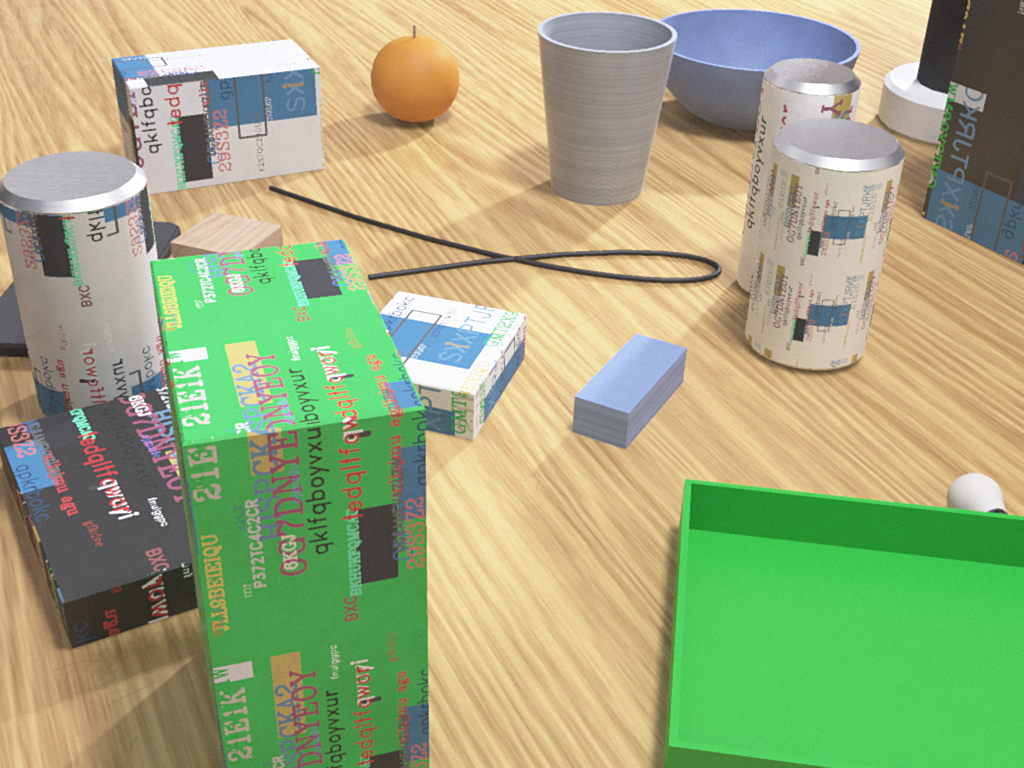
Operator: Which is further into the scene, the can at <822, 242> or the cup at <602, 101>?
[a] the cup [b] the can
Robot: a
Operator: Which is nearer to the camera, would you say: the bowl at <745, 49> or the spot at <313, 593>?
[a] the spot at <313, 593> [b] the bowl at <745, 49>
Robot: a
Operator: Checking: how far is the box at <456, 357> from my camera right now?
[a] 63.0 cm [b] 33.2 cm
Robot: a
Operator: Please identify which of the spot at <960, 494> and the spot at <613, 45> is nearest the camera.
[a] the spot at <613, 45> [b] the spot at <960, 494>
Robot: b
Operator: Ranking the spot at <0, 242> and the spot at <491, 550> by distance from the camera, which comes out farther?
[a] the spot at <0, 242> [b] the spot at <491, 550>
Robot: a
Operator: Depth to the spot at <294, 665>, please.
[a] 36.7 cm [b] 24.3 cm
Robot: a
